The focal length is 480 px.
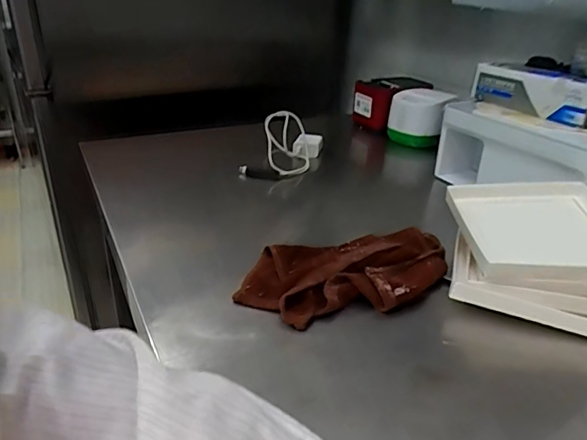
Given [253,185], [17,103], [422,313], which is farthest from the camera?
[17,103]

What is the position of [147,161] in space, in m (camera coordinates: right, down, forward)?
(-0.353, -0.141, 1.167)

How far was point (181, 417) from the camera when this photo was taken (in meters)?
0.227

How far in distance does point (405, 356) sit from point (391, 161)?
698 millimetres

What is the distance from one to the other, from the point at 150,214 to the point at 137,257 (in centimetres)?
16.5

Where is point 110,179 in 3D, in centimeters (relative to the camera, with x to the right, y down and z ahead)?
(-45.8, -10.1, 120.6)

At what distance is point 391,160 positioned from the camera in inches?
43.65

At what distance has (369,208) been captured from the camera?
116.4 cm

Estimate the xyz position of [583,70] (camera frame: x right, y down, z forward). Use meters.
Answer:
(0.462, -0.238, 0.769)

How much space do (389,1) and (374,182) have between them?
48.1 centimetres

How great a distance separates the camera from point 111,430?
0.235m

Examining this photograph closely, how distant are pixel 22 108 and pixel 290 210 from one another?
1.768 metres

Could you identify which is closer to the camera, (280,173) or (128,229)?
(280,173)

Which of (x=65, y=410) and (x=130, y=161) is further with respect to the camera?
(x=130, y=161)

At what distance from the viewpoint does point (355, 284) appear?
541 mm

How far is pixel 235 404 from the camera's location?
241mm

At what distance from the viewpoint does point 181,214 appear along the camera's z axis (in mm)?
1363

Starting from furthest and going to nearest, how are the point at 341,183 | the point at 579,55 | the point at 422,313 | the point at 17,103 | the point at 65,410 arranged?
the point at 17,103 > the point at 341,183 > the point at 579,55 > the point at 422,313 > the point at 65,410

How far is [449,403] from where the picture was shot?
418 millimetres

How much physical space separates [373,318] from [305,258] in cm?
11.4

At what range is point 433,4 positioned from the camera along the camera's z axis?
3.647 ft

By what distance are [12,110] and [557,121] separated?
2608 mm

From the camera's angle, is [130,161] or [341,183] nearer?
[130,161]
